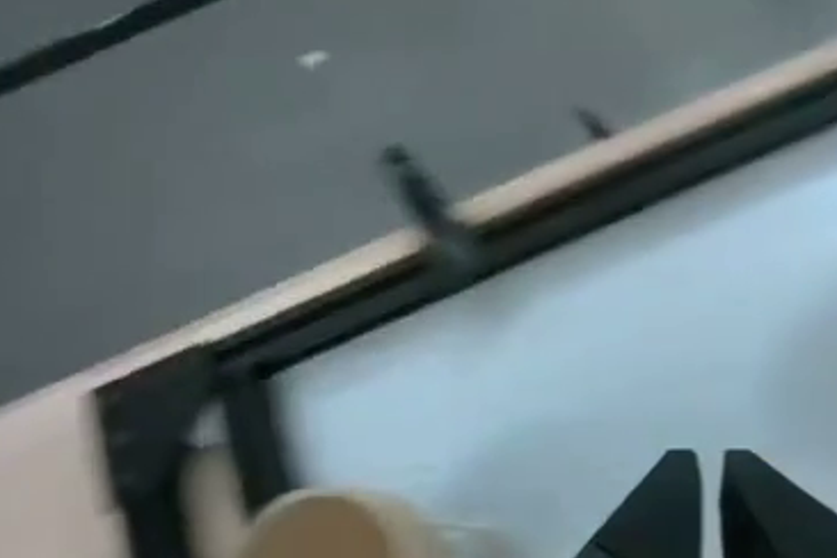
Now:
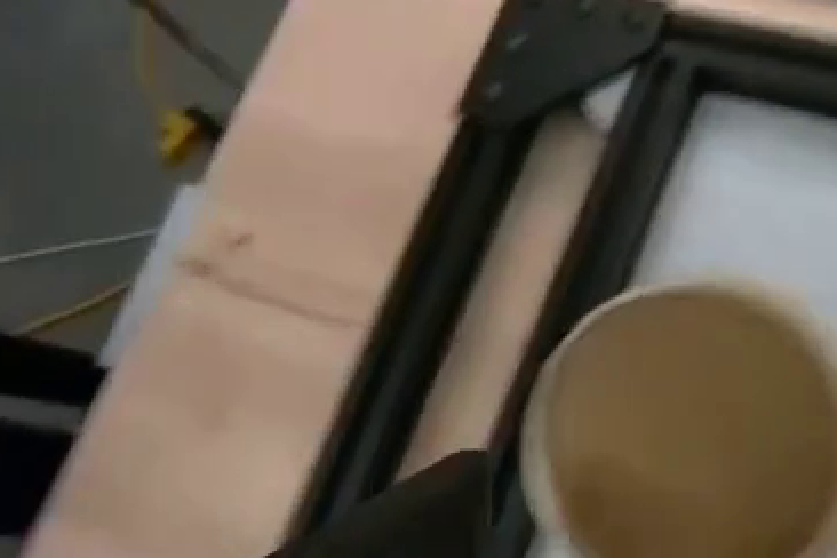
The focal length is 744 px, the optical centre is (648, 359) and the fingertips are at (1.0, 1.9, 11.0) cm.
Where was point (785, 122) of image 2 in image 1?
[335, 356]
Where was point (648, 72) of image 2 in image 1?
[227, 390]
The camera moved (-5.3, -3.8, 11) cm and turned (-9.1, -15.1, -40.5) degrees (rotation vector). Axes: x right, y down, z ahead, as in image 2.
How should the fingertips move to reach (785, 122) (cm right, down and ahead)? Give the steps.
Match in image 1: (335, 356)
Lens distortion: small
With the camera's turn undone = (335, 356) rotated by (9.1, 15.1, 40.5) degrees = (639, 117)
Parallax in x = 639 - 785 = -146 px
Pixels from centre = 639 - 648 = -9 px
Depth = (focal length × move right - pixels from centre × move ahead) / parallax = (744 × (-5.3) - (-9) × 11) / (-146) = (-3943.2 - (-99)) / (-146) = -3844.2 / (-146) = 26.3 cm
Right of the camera = (x - centre x) × depth / focal length = (785 - 648) × 26.3 / 744 = 4.8 cm
Down from the camera = (y - centre y) × depth / focal length = (122 - 359) × 26.3 / 744 = -8.4 cm
From the fingertips = (right, down, depth) - fingertips = (4.8, -8.4, 26.3) - (1.0, 1.9, 11.0) = (3.8, -10.3, 15.3) cm
Would closing now pinch that exact spot? no
